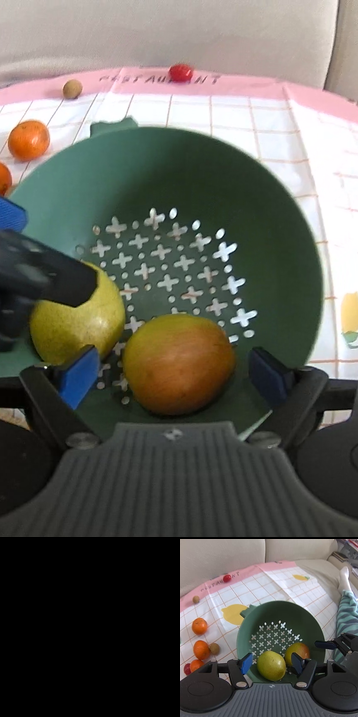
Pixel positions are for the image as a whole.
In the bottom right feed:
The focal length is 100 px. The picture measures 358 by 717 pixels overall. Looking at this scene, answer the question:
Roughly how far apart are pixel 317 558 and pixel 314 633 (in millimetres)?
784

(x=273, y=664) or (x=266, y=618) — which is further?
(x=266, y=618)

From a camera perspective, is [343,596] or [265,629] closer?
[265,629]

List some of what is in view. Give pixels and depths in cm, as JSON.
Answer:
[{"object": "small red fruit", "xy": [227, 578], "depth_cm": 32.6}, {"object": "checked cloth", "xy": [265, 568], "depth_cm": 39.7}]

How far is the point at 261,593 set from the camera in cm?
33.0

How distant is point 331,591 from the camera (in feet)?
1.433

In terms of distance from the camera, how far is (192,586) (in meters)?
0.310

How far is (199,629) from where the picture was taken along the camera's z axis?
0.218 m

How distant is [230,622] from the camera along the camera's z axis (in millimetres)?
267

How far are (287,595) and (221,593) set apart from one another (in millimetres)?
225

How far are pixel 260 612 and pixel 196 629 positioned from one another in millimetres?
173

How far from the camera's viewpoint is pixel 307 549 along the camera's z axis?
1.719 feet

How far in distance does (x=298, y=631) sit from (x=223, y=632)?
0.203m

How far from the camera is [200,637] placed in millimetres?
237

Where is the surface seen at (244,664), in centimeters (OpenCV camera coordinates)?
(-2.8, 4.0, 10.5)

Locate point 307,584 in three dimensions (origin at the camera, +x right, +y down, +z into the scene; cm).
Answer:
(16.9, -19.0, 39.9)

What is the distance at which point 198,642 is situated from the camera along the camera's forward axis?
19.7 cm

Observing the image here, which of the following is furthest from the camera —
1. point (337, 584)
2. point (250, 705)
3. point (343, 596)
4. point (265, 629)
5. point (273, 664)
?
point (337, 584)
